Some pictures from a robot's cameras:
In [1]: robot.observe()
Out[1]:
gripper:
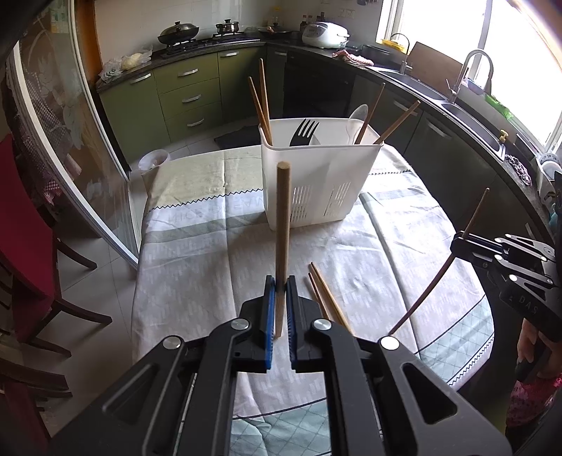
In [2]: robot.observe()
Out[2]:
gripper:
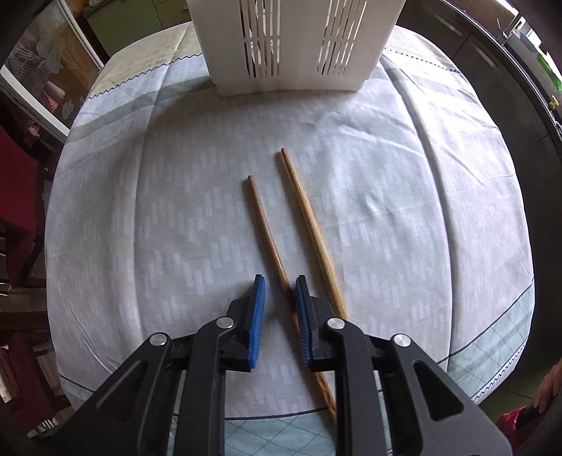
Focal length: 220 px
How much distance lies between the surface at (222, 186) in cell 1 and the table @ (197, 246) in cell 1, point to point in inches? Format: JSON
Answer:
{"answer_in": 5.1}
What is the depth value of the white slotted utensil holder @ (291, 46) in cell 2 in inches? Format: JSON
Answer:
{"answer_in": 4.3}
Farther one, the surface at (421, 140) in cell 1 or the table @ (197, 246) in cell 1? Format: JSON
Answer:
{"answer": "surface at (421, 140) in cell 1"}
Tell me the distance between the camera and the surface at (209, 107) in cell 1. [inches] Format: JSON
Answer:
{"answer_in": 56.6}
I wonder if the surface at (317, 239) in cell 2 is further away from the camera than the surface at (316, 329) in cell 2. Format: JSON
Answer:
{"answer": true}
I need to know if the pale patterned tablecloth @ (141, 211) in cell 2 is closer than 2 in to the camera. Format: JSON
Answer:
{"answer": false}
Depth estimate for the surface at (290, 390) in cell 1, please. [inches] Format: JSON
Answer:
{"answer_in": 8.3}
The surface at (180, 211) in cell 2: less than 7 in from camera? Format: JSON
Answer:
{"answer": true}
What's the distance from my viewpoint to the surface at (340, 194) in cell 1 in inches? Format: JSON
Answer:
{"answer_in": 11.4}
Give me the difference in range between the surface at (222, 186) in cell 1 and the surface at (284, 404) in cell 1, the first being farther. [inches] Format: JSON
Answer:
{"answer_in": 7.3}
